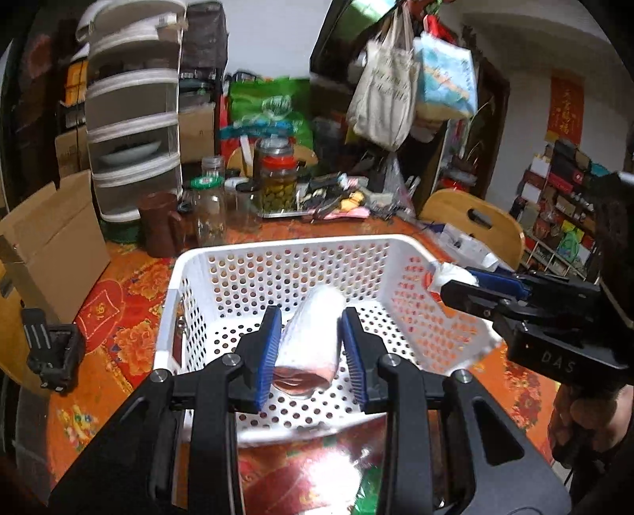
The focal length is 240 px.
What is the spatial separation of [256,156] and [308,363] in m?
0.595

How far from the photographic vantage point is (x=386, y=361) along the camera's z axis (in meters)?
0.077

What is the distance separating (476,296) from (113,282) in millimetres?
535

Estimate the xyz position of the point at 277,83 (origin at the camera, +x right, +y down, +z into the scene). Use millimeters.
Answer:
(-140, -705, 857)

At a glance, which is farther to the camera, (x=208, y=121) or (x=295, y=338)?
(x=208, y=121)

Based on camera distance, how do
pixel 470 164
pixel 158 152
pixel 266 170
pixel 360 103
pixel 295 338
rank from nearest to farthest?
pixel 295 338, pixel 158 152, pixel 266 170, pixel 360 103, pixel 470 164

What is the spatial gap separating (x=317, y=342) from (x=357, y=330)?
0.019 metres

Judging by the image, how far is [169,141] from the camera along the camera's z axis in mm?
448

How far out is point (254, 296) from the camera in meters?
0.313

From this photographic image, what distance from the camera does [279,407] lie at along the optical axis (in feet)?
0.740

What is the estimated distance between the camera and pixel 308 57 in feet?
3.458

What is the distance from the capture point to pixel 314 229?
22.99 inches

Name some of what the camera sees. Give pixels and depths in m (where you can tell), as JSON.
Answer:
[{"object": "brown mug", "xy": [161, 222], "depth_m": 0.397}, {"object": "drawer tower", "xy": [133, 135], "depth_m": 0.365}, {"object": "cardboard box", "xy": [52, 246]}, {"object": "white perforated basket", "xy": [277, 248], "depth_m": 0.288}]

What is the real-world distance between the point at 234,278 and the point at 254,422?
0.175 m

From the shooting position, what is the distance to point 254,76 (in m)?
1.015

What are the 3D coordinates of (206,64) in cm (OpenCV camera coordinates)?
(-40.2, -71.2, 67.3)

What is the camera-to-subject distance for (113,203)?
401mm

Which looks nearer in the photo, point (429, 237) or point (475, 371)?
point (475, 371)
